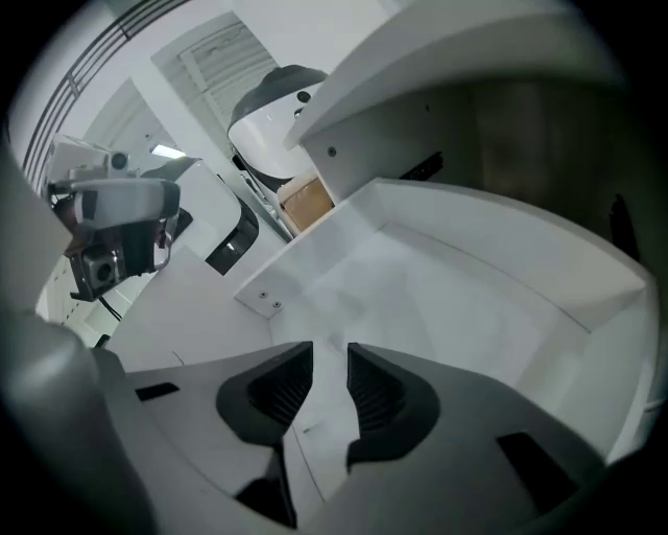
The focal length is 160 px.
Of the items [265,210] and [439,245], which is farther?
[265,210]

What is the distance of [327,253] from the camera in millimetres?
255

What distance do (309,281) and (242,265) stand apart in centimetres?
46.3

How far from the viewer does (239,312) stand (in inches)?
8.55

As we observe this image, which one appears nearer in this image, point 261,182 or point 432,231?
point 432,231

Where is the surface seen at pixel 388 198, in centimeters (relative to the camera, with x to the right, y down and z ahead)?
(8.6, -10.5, 22.6)

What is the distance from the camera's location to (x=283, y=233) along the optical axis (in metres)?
1.07

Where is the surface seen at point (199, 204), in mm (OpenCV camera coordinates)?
(-510, -234, 474)

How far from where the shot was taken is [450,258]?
16.5 centimetres

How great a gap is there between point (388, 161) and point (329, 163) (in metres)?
0.12

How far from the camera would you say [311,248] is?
239mm

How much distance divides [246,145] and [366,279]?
27.95 inches

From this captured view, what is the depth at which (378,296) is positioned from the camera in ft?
0.62

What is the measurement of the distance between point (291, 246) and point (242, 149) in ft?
2.18

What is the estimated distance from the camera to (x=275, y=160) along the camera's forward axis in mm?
510

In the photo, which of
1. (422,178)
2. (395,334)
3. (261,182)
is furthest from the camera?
(261,182)

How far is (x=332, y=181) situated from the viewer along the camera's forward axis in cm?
22.9

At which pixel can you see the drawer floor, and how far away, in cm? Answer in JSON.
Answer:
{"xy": [470, 303], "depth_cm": 12.5}
